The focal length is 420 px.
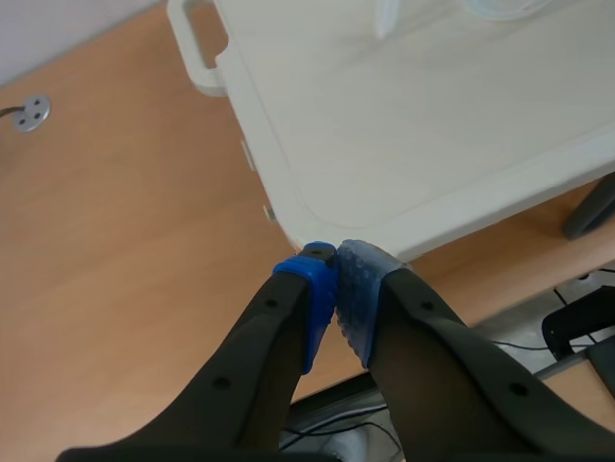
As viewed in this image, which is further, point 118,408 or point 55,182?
point 55,182

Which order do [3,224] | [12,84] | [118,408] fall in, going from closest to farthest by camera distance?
[118,408] → [3,224] → [12,84]

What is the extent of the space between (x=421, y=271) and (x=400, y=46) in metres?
0.246

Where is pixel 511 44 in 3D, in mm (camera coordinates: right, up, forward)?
(143, 131, 297)

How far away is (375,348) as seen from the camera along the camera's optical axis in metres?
0.109

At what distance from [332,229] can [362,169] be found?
1.88 inches

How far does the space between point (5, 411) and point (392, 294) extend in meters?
0.628

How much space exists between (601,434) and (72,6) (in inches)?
34.31

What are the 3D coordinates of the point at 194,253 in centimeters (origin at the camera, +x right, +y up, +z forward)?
(-14.8, -2.9, 54.3)

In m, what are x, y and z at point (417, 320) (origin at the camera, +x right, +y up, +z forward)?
(0.023, -0.018, 0.086)

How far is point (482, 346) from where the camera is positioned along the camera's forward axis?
7.5cm

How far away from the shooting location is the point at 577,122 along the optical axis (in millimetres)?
267

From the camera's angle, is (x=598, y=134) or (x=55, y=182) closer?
(x=598, y=134)

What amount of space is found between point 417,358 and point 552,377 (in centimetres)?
39.0

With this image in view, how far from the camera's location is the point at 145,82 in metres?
0.676

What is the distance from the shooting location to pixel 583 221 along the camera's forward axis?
40.4 cm

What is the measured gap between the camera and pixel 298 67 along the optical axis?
1.077 ft

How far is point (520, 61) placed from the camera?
0.955ft

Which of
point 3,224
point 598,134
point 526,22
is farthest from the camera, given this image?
point 3,224

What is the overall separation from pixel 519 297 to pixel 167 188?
468mm

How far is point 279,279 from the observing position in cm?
10.3

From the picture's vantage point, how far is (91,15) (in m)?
0.719

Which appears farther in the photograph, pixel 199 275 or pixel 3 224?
pixel 3 224
